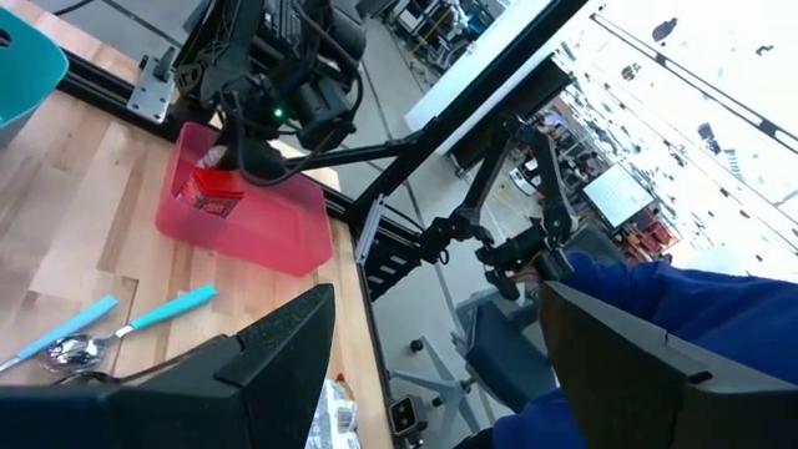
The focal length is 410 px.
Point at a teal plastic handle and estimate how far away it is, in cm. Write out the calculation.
Pixel: (197, 297)
Opposite edges: (133, 326), (215, 289)
Size in pixels = √((215 - 133)² + (326 - 289)²) = 90 px
Physical size ≈ 9.9 cm
Depth = focal length × physical size / size in pixels = 410 × 9.9 / 90 = 45.1 cm
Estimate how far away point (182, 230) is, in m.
0.53
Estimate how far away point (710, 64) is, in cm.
383.9
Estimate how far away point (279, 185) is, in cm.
73.6
